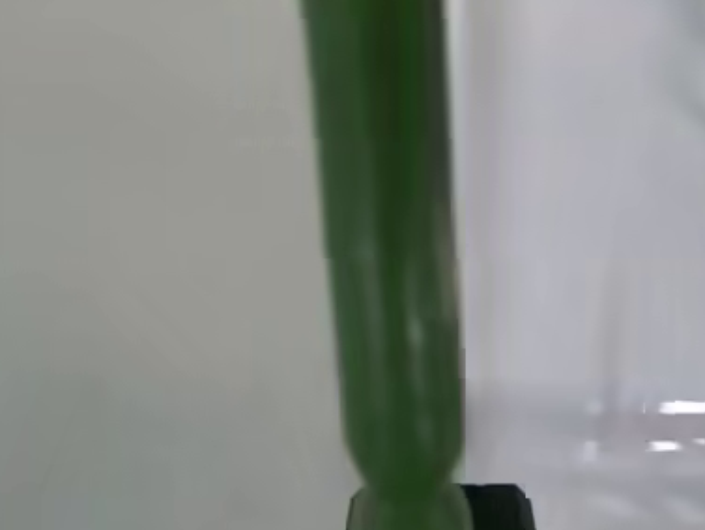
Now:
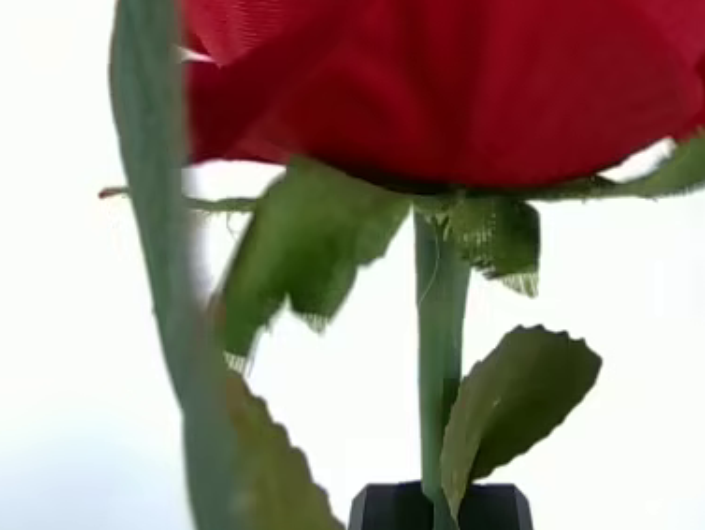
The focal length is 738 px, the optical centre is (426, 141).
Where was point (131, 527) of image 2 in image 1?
out of view
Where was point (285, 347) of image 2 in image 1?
out of view
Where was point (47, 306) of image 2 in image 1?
out of view
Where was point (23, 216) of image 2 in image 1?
out of view
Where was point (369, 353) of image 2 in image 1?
out of view
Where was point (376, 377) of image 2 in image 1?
out of view
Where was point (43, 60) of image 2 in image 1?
out of view
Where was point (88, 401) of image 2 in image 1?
out of view
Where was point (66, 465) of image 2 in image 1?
out of view
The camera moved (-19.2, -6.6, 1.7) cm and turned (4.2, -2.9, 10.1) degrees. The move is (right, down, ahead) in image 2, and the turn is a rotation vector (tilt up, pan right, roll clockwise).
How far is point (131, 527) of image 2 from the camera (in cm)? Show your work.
In image 1: out of view, so can't triangulate
Depth by eye ≈ 28.2 cm
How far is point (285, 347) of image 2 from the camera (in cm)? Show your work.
In image 1: out of view, so can't triangulate
Depth by eye ≈ 27.0 cm
